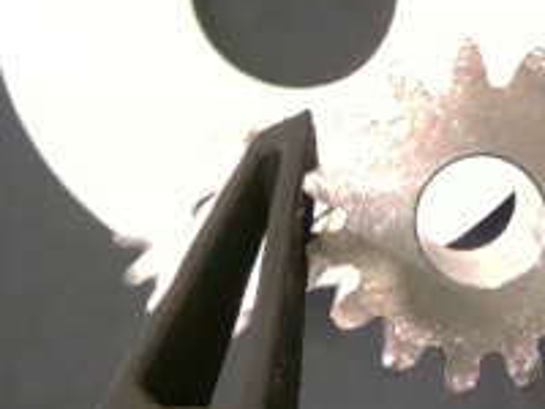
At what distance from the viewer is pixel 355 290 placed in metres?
0.10

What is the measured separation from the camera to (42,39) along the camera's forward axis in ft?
0.70

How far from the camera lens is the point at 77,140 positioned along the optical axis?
0.702ft

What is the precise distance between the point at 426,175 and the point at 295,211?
16 mm

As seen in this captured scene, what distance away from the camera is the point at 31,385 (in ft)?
0.75

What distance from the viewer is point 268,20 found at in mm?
209

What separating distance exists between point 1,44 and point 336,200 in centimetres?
13.8

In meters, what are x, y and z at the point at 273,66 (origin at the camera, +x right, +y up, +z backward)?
(0.001, 0.033, -0.209)

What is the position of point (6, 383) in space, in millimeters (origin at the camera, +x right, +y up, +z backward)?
(-64, -44, -229)

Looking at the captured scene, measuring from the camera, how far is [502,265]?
0.11 metres

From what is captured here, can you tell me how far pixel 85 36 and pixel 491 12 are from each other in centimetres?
9.4

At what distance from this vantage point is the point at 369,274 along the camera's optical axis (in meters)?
0.10

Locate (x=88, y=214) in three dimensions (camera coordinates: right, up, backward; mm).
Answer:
(-43, -2, -221)

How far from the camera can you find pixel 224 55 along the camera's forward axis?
211 mm

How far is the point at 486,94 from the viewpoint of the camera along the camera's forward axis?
99 mm
